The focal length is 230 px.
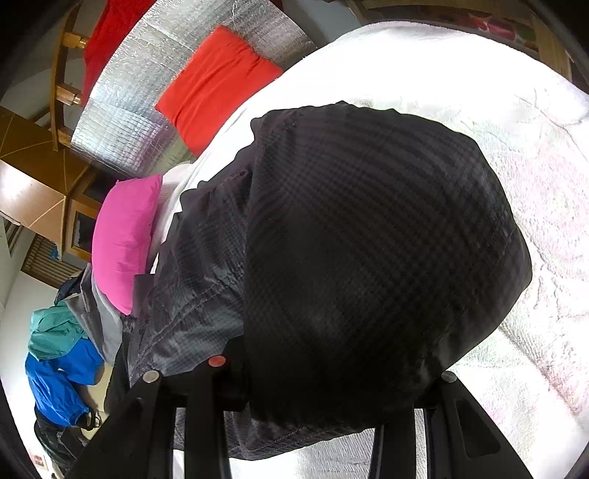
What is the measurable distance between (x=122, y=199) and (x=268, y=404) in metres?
0.66

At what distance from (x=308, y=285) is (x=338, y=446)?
0.12m

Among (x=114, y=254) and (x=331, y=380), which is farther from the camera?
(x=114, y=254)

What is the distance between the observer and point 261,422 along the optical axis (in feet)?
0.25

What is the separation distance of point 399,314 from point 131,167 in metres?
1.23

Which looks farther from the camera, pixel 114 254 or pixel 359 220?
pixel 114 254

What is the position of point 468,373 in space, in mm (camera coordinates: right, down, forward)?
(89, 60, 82)

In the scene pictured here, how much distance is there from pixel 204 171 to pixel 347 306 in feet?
1.65

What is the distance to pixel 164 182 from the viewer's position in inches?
22.21

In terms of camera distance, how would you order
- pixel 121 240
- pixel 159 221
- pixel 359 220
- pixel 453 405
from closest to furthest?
pixel 453 405
pixel 359 220
pixel 121 240
pixel 159 221

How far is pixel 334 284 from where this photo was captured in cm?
8.3

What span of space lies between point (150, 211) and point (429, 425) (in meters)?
0.60

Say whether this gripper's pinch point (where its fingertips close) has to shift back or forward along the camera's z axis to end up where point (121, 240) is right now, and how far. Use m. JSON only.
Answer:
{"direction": "forward", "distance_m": 0.324}

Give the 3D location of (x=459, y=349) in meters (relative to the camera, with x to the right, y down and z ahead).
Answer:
(0.059, 0.033, 0.063)

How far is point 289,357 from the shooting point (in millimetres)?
82

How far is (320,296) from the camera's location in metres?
0.08

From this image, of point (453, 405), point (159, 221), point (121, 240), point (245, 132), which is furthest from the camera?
point (159, 221)

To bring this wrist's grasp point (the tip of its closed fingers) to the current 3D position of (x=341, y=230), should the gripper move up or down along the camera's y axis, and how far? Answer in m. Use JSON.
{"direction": "up", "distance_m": 0.048}

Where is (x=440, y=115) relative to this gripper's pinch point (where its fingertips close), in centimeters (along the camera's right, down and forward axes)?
(12.3, -16.2, 1.0)

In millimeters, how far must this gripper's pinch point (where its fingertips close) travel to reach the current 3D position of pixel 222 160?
384

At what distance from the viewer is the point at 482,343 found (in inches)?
3.30

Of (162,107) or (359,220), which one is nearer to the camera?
(359,220)

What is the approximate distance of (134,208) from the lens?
45.2cm

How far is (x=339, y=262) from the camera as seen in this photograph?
0.08m

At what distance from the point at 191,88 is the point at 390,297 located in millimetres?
899

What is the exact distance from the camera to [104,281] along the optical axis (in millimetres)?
498

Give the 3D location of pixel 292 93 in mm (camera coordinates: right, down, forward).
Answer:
(-12, -312, 343)
